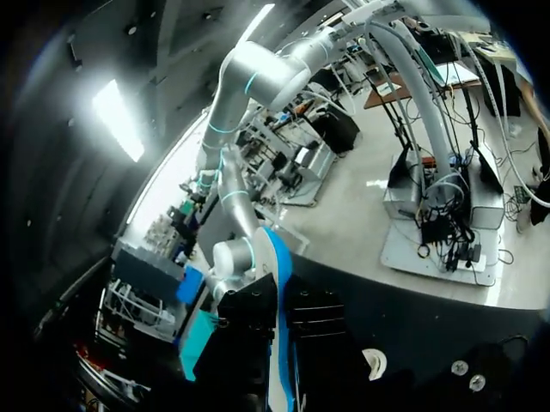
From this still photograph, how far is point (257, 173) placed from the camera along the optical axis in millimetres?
3229

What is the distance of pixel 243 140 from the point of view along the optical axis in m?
3.387

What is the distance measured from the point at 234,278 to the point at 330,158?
190.4 centimetres

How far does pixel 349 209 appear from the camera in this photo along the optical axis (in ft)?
5.116

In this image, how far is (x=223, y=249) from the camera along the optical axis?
0.461 metres

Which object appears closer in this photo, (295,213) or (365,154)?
(365,154)

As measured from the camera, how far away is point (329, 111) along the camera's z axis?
1.765 meters

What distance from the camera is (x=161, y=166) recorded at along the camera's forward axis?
4.200 metres

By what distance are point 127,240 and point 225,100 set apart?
19.591 ft

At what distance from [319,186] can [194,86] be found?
377.9 cm

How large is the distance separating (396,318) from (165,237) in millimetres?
5892

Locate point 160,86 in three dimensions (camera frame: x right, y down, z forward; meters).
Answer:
(-2.144, -2.231, 2.112)

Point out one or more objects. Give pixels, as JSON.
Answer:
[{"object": "insole", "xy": [280, 330]}]

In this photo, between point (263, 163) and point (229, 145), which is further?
point (263, 163)

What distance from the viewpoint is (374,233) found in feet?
4.024

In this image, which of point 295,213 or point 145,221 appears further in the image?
point 145,221

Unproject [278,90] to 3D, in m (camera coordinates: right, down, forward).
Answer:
(-0.003, -0.242, 0.306)

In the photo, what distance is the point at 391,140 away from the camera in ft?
5.135
